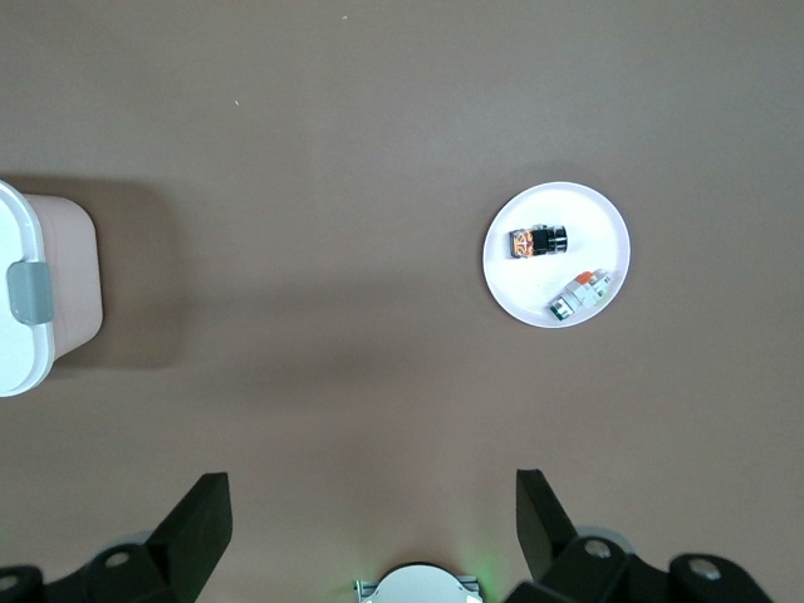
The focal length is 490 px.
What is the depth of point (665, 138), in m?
0.60
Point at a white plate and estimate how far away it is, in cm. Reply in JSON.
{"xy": [523, 285], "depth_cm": 63.5}
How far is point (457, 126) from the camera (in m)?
0.60
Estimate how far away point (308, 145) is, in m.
0.61
